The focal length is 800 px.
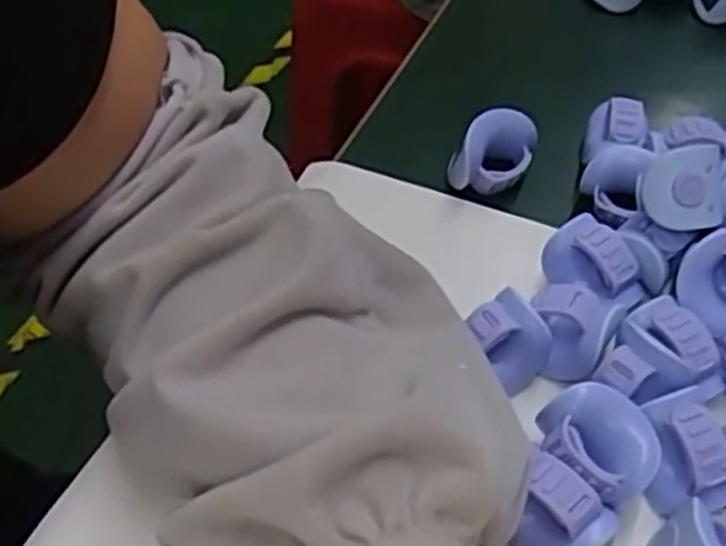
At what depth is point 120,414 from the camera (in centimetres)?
25.5

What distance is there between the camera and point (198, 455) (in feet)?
0.723

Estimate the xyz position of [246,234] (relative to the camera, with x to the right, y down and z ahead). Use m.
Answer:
(-0.034, -0.011, 0.246)

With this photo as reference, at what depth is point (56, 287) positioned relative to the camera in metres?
0.274

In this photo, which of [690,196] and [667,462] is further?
[690,196]

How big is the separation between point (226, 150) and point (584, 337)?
0.455 feet

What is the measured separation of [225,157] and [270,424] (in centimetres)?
9.7

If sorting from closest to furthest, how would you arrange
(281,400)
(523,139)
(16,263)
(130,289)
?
(281,400) → (130,289) → (16,263) → (523,139)

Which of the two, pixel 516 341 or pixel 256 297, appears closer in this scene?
pixel 256 297

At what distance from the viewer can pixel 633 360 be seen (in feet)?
0.865

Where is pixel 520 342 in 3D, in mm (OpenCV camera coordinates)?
(57, 25, 285)

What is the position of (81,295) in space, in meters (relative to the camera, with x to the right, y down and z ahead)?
(-0.090, 0.008, 0.268)

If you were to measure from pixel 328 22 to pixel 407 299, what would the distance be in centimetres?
80.0

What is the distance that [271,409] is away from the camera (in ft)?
0.702

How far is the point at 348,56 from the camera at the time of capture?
1.005 m

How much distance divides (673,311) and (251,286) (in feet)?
0.502

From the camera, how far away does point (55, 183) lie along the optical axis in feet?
0.836

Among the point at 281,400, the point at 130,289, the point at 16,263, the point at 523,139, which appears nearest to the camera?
the point at 281,400

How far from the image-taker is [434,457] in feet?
0.638

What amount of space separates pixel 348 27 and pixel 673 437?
2.686 ft

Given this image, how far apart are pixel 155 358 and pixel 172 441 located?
0.024m

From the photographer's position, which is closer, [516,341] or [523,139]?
[516,341]

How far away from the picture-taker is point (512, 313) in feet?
0.930
